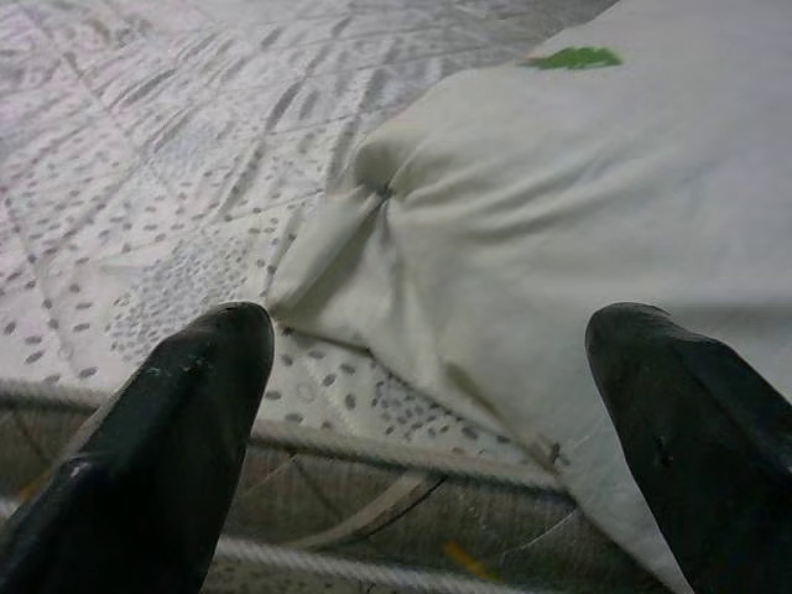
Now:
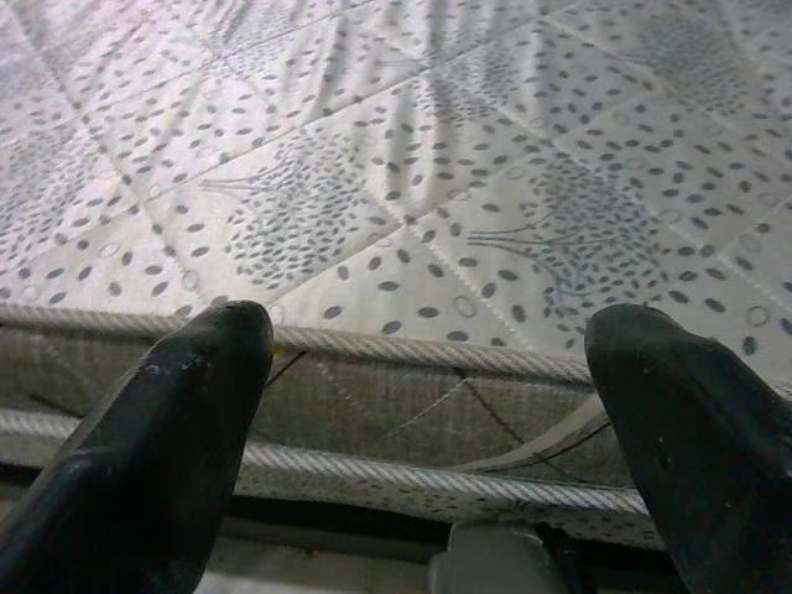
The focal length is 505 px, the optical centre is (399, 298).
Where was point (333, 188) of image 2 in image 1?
[216, 283]
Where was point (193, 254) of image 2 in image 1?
[75, 329]
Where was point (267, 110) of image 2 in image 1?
[176, 211]
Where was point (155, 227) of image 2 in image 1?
[46, 302]
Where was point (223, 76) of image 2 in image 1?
[145, 178]
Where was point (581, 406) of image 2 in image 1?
[391, 486]
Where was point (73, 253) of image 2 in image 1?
out of view
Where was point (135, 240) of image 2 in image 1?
[23, 312]
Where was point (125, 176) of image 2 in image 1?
[31, 255]
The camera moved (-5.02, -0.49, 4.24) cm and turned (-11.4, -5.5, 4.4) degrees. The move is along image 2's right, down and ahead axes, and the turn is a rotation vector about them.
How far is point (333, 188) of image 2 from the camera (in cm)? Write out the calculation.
Match in image 1: (216, 283)
Lens distortion: small
Corrected for the turn = (216, 283) rotated by (11.4, 5.5, -4.4) degrees = (261, 195)
Parallax in x = 261 - 333 = -72 px
Pixels from centre = 261 - 399 = -138 px
Depth = (focal length * move right - pixels from centre * move ahead) / parallax = (505 * (-5.02) - (-138) * 4.24) / (-72) = (-2535.1 - (-585.12)) / (-72) = -1949.98 / (-72) = 27.1 cm
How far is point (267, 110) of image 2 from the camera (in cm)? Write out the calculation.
Match in image 1: (176, 211)
Lens distortion: small
Corrected for the turn = (176, 211) rotated by (11.4, 5.5, -4.4) degrees = (212, 124)
Parallax in x = 212 - 267 = -55 px
Pixels from centre = 212 - 399 = -187 px
Depth = (focal length * move right - pixels from centre * move ahead) / parallax = (505 * (-5.02) - (-187) * 4.24) / (-55) = (-2535.1 - (-792.88)) / (-55) = -1742.22 / (-55) = 31.7 cm
